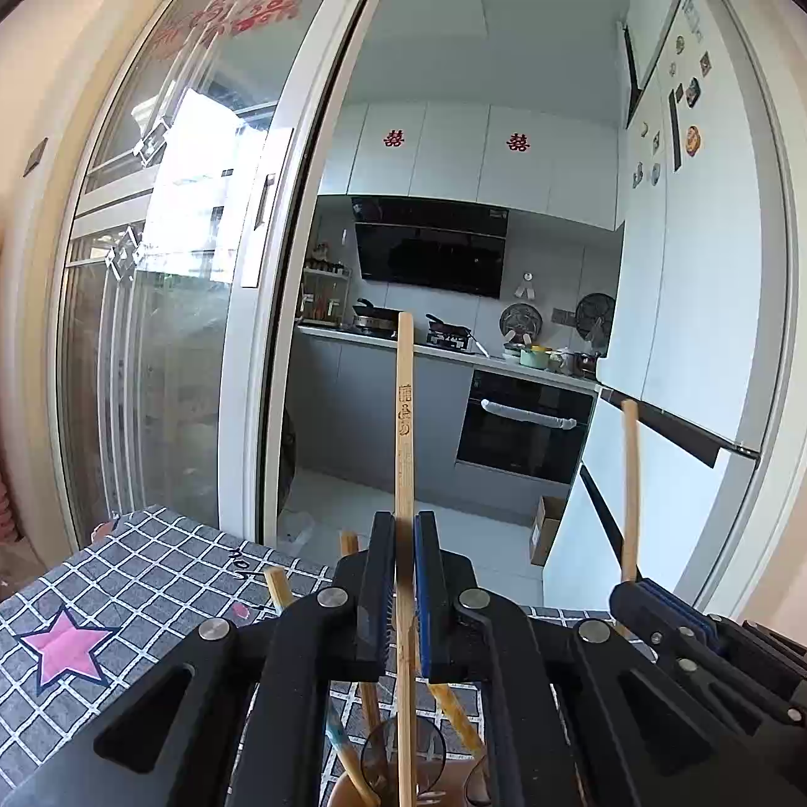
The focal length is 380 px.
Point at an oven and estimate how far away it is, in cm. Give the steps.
Pixel: (526, 421)
Endpoints: (514, 473), (535, 381)
Size in the image = √((535 - 514)² + (473 - 381)²) = 94 px
True size ≈ 45.2 cm
Depth = focal length · true size / size in the image = 380 · 45.2 / 94 = 182.7 cm
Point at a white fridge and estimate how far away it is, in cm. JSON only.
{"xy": [694, 310], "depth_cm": 53.7}
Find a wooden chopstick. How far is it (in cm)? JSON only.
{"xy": [405, 421], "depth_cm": 13.6}
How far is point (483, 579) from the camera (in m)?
1.39
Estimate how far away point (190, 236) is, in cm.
44.0
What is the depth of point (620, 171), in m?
1.45
